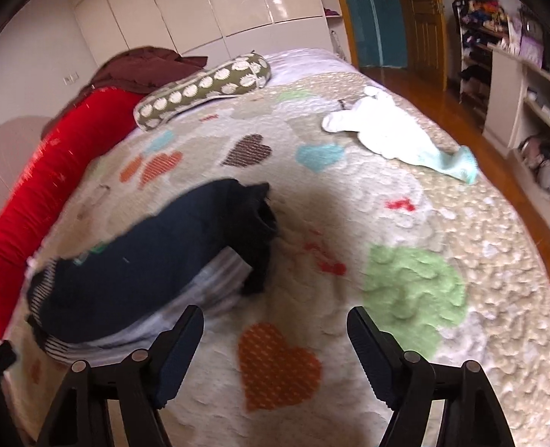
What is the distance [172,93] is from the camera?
1.728 ft

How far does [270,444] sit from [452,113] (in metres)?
2.07

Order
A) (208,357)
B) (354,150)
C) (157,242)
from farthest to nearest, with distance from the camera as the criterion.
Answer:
(354,150), (157,242), (208,357)

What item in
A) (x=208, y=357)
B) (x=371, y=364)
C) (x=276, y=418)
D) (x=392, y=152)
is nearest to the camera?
(x=371, y=364)

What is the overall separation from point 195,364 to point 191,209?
0.376ft

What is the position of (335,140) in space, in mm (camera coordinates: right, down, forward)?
(70, -97, 252)

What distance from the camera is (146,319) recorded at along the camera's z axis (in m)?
0.13

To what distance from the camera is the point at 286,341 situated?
0.432 feet

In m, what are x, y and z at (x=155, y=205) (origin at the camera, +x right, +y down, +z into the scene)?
(-0.159, -0.027, 0.282)

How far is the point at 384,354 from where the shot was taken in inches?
2.61

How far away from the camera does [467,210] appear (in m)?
0.15

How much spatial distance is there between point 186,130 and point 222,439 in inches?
19.47

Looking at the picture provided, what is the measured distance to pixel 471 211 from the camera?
15.1 centimetres

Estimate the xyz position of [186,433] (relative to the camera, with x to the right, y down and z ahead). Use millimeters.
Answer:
(-60, 137, 98)

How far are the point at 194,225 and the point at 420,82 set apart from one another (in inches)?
107.82

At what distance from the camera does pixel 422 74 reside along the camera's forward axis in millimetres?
1832

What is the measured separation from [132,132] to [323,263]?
2.933ft

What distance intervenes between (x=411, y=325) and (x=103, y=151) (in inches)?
35.01

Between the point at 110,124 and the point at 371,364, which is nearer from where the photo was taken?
the point at 371,364

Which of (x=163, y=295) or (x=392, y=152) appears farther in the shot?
(x=392, y=152)

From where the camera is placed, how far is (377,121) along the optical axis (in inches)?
7.98

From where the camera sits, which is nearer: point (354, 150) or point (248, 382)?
point (248, 382)

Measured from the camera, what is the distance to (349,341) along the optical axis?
122 mm
